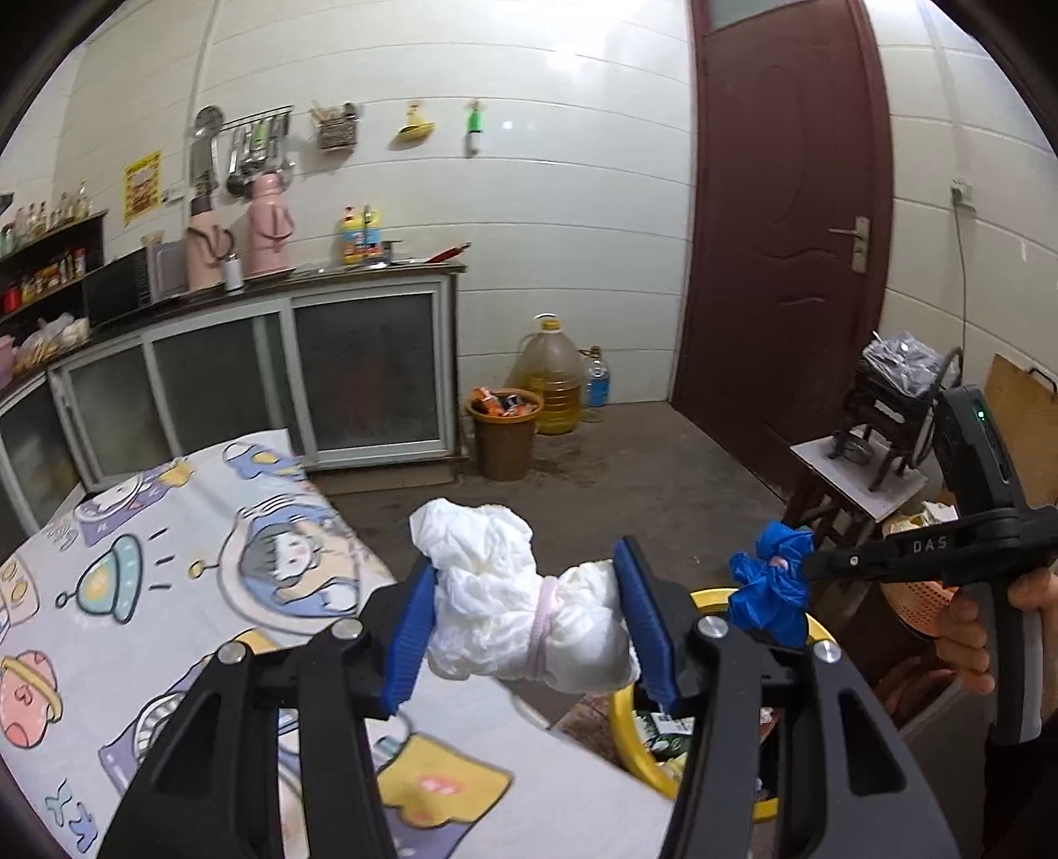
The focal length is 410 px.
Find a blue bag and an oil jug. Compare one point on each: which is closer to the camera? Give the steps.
Blue bag: at (770, 588), depth ≈ 21.5 cm
Oil jug: at (552, 377), depth ≈ 170.4 cm
Compare the depths: 21.5 < 170.4
Answer: blue bag
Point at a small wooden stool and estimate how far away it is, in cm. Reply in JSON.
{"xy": [853, 476], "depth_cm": 73.3}
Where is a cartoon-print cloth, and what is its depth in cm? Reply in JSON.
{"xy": [199, 561], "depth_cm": 33.1}
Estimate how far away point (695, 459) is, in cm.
164.7
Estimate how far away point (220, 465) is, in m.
0.489
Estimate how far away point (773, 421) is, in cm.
141.1
